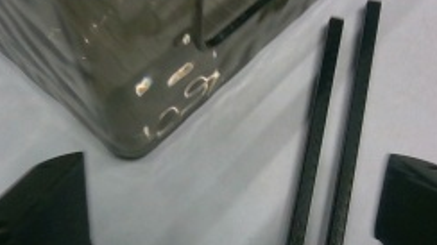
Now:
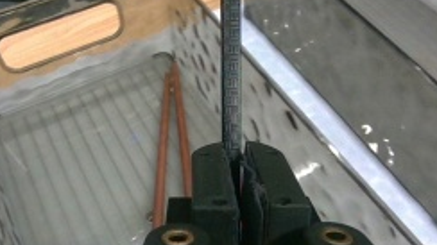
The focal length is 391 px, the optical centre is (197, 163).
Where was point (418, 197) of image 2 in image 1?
[51, 90]
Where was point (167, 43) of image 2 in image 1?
out of view
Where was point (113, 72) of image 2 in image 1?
out of view
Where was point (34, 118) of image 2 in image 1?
out of view
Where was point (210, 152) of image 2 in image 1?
on the gripper
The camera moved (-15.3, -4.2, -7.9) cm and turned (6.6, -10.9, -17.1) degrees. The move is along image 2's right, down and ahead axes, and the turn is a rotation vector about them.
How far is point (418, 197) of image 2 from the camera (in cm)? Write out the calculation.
Same point in image 1: (51, 90)
Lens distortion: small
Corrected for the turn = (51, 90) rotated by (-6.6, 10.9, 17.1) degrees = (151, 111)
Parallax in x = 151 - 418 = -267 px
Pixels from centre = 151 - 197 = -46 px
Depth = (focal length · move right - pixels from centre · move ahead) / parallax = (391 · (-15.3) - (-46) · (-7.9)) / (-267) = (-5982.3 - 363.4) / (-267) = -6345.7 / (-267) = 23.8 cm
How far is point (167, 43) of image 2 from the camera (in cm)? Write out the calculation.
Same point in image 1: out of view, so can't triangulate
Depth by eye ≈ 30.1 cm
